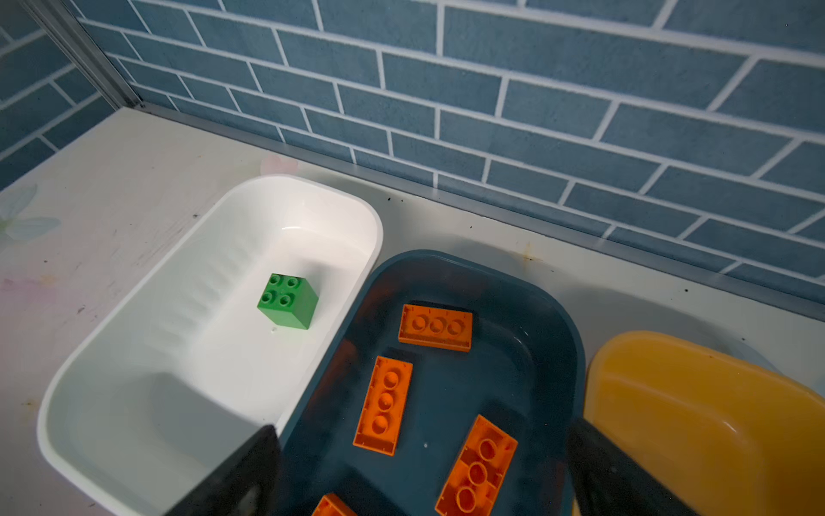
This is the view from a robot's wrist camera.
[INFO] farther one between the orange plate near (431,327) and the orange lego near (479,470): The orange plate
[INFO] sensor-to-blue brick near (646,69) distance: 21.5cm
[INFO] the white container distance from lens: 26.0cm
